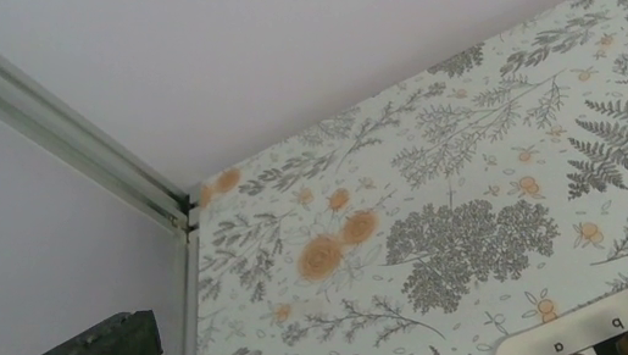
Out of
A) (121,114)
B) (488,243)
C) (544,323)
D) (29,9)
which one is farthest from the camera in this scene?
(121,114)

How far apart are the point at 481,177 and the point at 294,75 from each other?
0.209 m

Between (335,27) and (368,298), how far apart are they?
241 millimetres

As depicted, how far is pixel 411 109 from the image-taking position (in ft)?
1.579

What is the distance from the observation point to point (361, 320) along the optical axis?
1.290ft

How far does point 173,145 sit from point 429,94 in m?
0.264

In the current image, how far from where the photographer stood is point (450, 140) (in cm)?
43.8

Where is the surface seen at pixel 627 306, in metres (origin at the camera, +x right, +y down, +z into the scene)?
(0.191, 0.080, 0.301)

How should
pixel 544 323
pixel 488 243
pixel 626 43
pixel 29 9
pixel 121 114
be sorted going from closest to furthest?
1. pixel 544 323
2. pixel 488 243
3. pixel 626 43
4. pixel 29 9
5. pixel 121 114

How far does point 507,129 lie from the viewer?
41.4 cm

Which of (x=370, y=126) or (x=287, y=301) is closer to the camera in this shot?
(x=287, y=301)

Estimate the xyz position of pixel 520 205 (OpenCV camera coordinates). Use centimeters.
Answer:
(15.2, 2.1, 37.3)

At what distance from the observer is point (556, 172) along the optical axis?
14.61 inches

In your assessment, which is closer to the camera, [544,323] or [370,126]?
[544,323]

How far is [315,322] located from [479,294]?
12.9 centimetres

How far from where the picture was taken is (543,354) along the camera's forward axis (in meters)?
0.313

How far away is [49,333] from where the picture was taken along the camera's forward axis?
42.7 centimetres

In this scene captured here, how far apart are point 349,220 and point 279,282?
76mm

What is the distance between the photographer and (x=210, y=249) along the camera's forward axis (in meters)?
0.517

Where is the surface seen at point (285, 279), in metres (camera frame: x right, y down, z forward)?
(-0.021, 0.084, 0.450)

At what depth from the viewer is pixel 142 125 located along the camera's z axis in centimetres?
53.6

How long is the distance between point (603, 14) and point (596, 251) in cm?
22.7
